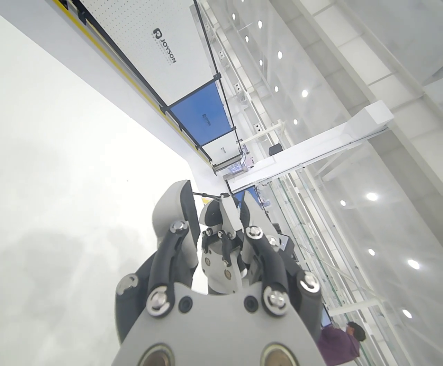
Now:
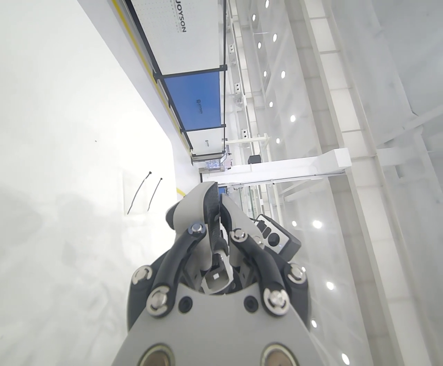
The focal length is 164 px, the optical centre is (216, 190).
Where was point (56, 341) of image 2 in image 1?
hidden
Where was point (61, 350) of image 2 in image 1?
hidden
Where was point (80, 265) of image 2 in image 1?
hidden
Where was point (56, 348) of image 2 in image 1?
hidden
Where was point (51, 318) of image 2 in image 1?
hidden
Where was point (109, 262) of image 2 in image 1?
hidden
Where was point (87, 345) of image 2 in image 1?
hidden
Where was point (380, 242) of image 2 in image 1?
out of view
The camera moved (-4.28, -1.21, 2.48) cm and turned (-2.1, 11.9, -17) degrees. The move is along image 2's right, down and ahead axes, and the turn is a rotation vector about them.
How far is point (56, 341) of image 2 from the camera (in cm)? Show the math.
Match in image 1: hidden, so can't triangulate
Depth by eye ~ 16.4 cm
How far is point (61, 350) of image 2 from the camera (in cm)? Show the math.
Match in image 1: hidden, so can't triangulate
Depth by eye ~ 16.7 cm
